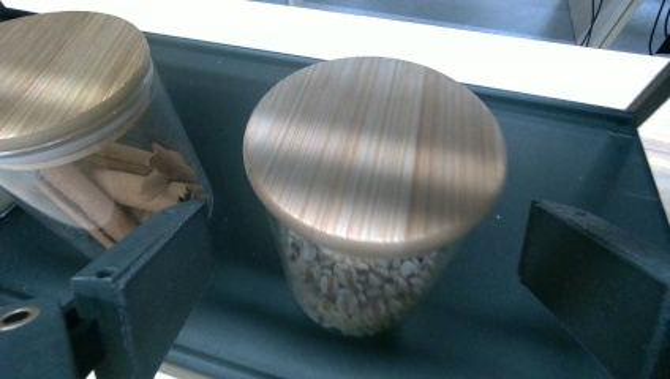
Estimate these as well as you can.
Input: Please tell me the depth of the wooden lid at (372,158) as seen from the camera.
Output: Along the camera's viewing axis, the wooden lid at (372,158) is 8.2 centimetres out.
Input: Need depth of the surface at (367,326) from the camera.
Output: Measured from the camera, the surface at (367,326) is 12.3 centimetres away.
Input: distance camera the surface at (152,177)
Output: Relative to the camera, the surface at (152,177) sits at a depth of 10.7 centimetres.
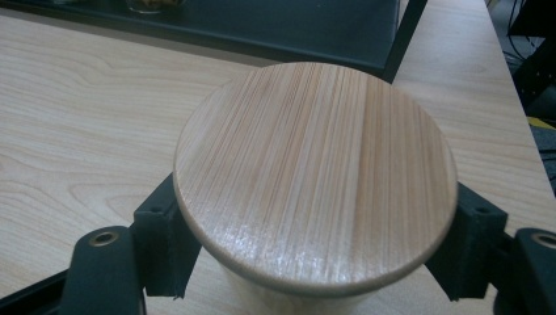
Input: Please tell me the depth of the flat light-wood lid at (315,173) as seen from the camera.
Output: Along the camera's viewing axis, the flat light-wood lid at (315,173) is 7.0 centimetres out.
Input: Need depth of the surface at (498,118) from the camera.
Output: Measured from the camera, the surface at (498,118) is 22.1 centimetres away.
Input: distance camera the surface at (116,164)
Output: Relative to the camera, the surface at (116,164) sits at a depth of 18.5 centimetres.
